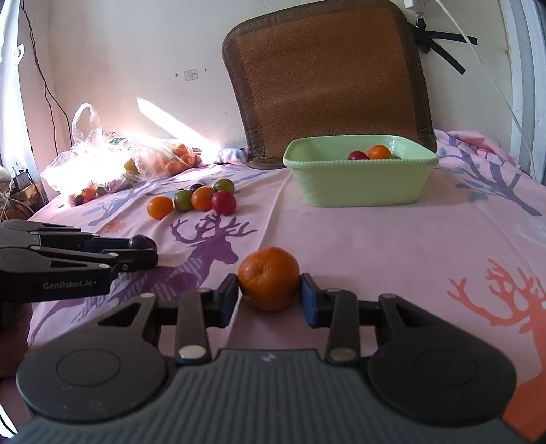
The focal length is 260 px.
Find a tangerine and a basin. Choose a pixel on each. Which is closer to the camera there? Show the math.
Tangerine: at (269, 277), depth ≈ 12.6 cm
Basin: at (358, 181), depth ≈ 23.8 cm
Compare the depths: 12.6 < 23.8
Answer: tangerine
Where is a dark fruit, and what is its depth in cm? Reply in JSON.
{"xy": [141, 241], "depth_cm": 20.2}
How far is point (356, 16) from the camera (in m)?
0.346
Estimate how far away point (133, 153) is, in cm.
47.5
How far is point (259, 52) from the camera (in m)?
0.432
